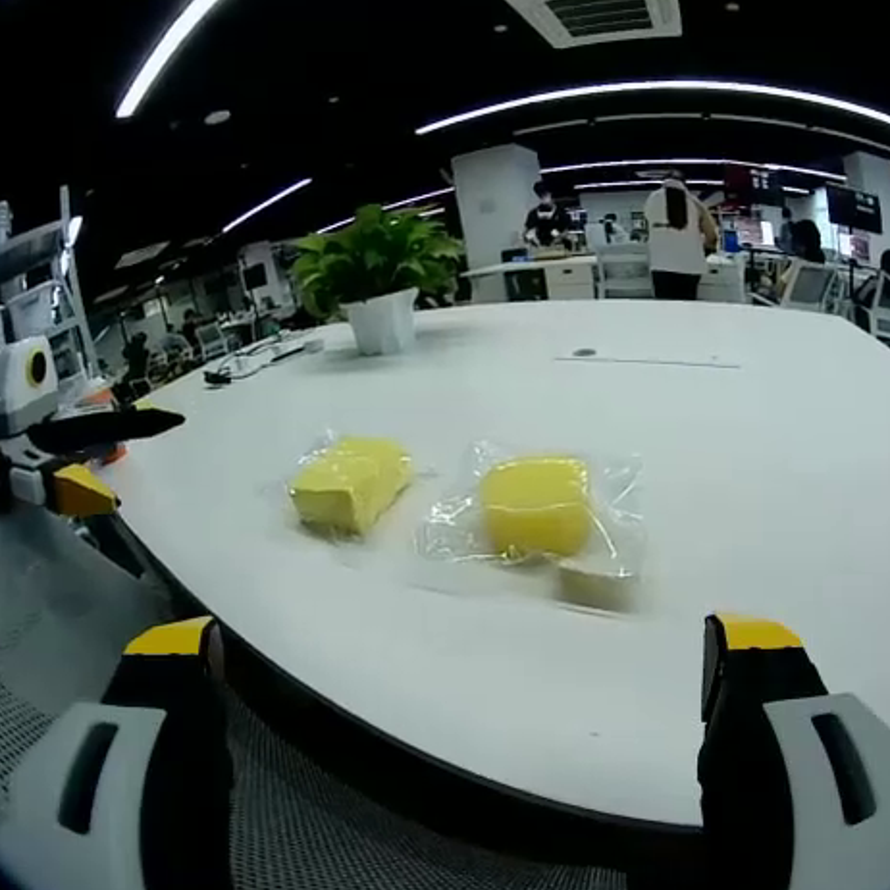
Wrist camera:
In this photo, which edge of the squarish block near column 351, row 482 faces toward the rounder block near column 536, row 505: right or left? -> Right
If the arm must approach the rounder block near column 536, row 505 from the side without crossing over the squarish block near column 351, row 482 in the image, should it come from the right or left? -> Right
